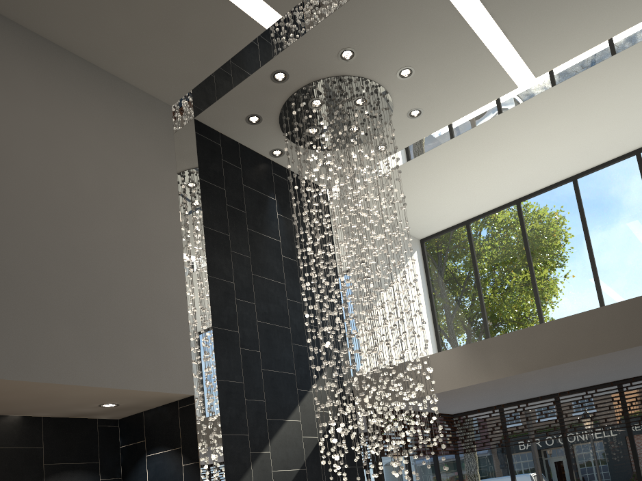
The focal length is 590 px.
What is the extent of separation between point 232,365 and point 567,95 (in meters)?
5.00

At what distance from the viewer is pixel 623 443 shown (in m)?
7.59

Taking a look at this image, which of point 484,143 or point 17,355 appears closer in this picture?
point 17,355

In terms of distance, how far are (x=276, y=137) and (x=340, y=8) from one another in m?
1.91

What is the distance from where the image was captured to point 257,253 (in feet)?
23.0

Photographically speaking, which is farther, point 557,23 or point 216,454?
point 557,23

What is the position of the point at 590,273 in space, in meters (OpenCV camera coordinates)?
(3.89, 0.47, 8.62)

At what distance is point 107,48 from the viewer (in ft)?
19.8

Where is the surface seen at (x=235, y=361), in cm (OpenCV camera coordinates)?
(-89, 124, 608)

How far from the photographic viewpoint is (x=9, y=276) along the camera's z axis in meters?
4.60

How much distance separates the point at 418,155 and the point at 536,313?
3.02 m

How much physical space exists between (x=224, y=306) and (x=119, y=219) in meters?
1.34

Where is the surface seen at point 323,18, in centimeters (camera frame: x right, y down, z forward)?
(3, -195, 602)

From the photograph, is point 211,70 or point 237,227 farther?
point 237,227

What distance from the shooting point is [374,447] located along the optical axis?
5.82 meters

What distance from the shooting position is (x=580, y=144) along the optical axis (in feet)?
27.7

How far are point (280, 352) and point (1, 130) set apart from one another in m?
3.35

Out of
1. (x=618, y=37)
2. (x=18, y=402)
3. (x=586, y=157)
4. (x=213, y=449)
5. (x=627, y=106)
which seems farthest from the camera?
(x=586, y=157)

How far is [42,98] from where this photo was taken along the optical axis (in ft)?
18.2

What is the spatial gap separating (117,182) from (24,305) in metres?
1.63

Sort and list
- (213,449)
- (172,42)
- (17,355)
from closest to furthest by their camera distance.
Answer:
1. (17,355)
2. (213,449)
3. (172,42)

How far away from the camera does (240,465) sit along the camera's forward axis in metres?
5.57

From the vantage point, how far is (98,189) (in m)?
5.61
